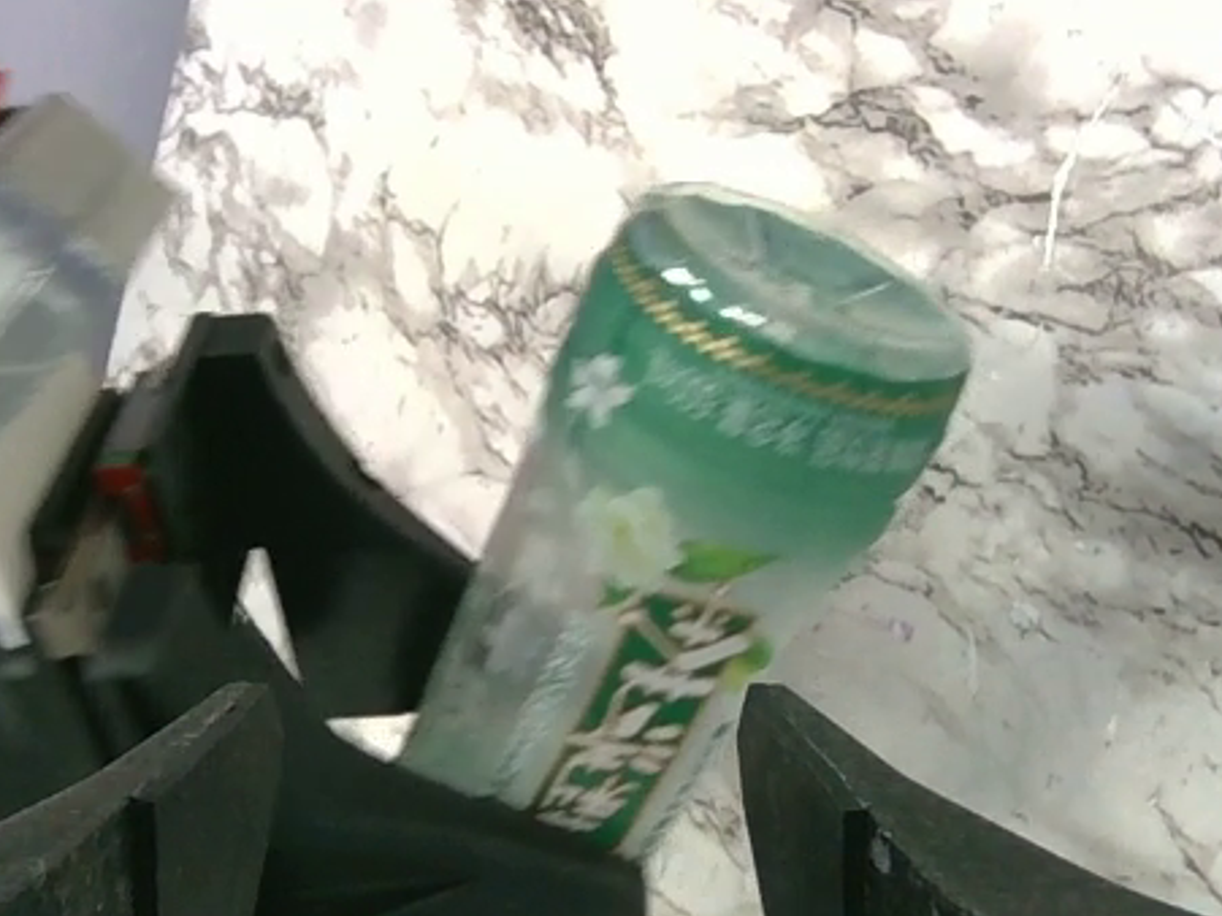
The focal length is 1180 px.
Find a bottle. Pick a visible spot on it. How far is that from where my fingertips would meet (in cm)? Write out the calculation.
Where the fingertips would meet: pixel (501, 703), depth ≈ 14.9 cm
Bottle: pixel (760, 367), depth ≈ 17.1 cm
Forward = object depth - fingertip depth = 17.1 - 14.9 = 2.2 cm
Right of the fingertips ≈ 3.7 cm
Down from the fingertips ≈ -4.6 cm
Straight-line distance = sqrt(forward^2 + right^2 + down^2) = sqrt(2.2^2 + 3.7^2 + (-4.6)^2) = 6.3 cm
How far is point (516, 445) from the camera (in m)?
0.421
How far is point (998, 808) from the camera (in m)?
0.281
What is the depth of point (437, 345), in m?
0.459
